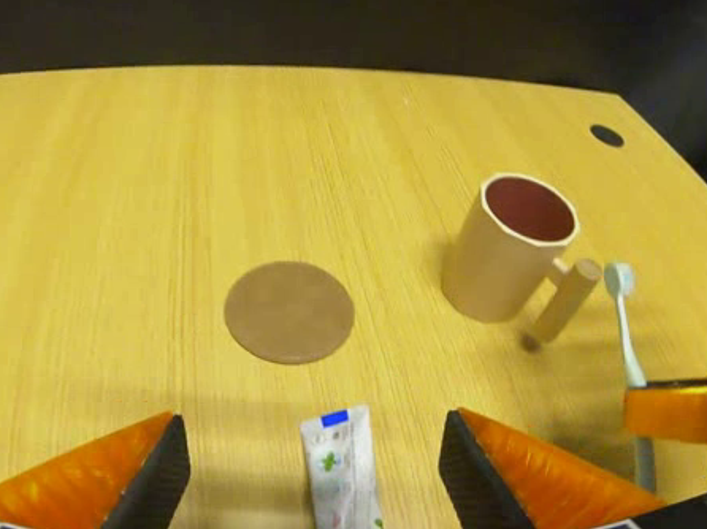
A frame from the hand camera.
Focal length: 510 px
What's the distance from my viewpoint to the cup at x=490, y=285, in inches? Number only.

13

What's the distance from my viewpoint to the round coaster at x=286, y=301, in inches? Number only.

14

